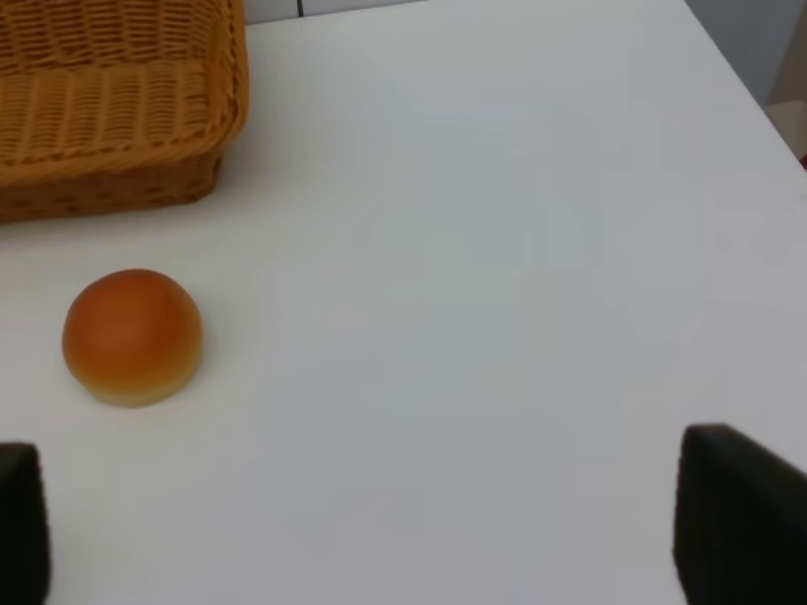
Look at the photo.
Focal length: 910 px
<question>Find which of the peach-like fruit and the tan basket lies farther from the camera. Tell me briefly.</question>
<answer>The tan basket, I'd say.</answer>
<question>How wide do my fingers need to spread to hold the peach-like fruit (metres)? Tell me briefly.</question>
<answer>Around 0.066 meters across.</answer>
